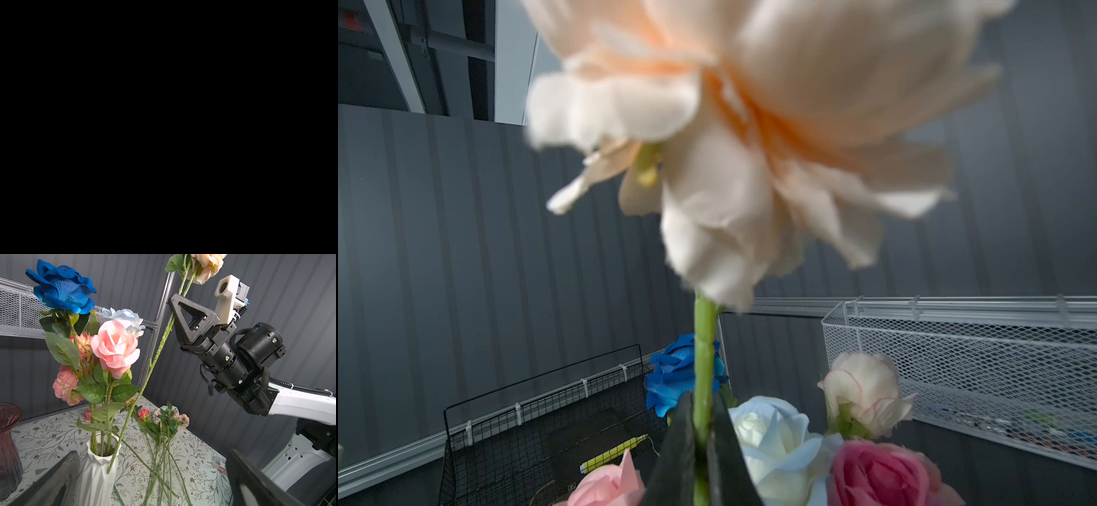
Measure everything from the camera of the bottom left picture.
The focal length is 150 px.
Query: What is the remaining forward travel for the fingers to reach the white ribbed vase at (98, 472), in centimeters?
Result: That'd be 12.1 centimeters.
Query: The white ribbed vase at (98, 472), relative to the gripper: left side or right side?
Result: Left, no doubt.
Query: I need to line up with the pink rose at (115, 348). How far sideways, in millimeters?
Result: 38 millimeters left.
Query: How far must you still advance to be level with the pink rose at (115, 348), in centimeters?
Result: 9.6 centimeters.
